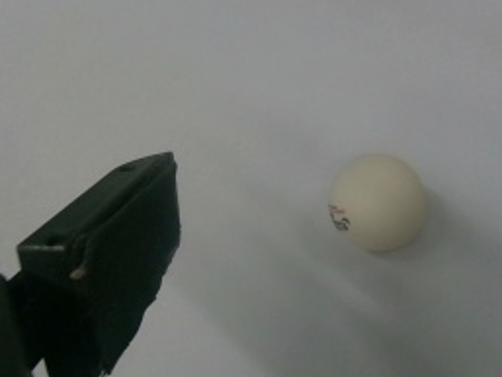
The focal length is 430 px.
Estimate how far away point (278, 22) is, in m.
0.275
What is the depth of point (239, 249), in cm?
19.3
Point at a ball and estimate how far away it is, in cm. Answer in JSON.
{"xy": [377, 202], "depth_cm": 16.3}
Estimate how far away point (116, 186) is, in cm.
7.4
